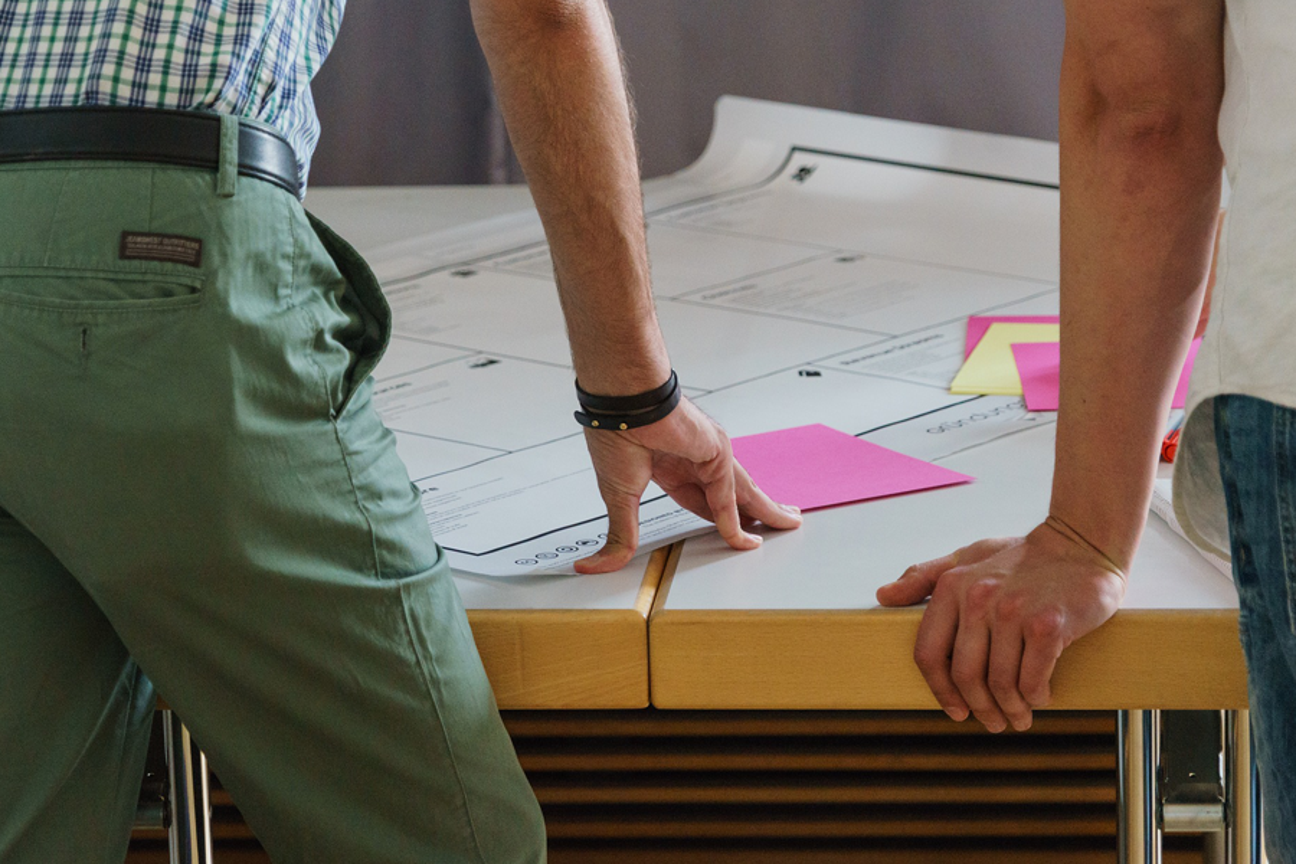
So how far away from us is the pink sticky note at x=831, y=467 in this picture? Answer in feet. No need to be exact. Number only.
5
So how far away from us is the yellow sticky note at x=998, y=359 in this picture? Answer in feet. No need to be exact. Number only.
6
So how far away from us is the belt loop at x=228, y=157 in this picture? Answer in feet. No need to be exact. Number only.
4
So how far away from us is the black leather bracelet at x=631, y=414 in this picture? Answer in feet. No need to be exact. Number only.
5
